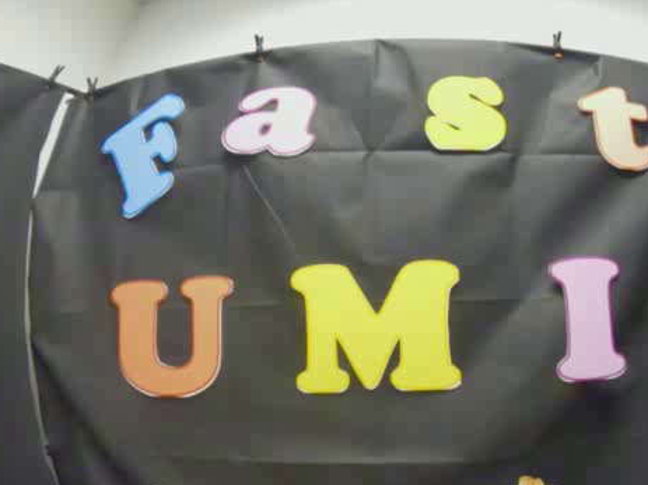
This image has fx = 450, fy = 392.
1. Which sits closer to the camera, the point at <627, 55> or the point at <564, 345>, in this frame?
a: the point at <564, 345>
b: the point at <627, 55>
a
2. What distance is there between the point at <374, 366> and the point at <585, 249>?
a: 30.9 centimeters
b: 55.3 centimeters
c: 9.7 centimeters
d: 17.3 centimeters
b
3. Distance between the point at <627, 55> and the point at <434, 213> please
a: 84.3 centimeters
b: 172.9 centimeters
a
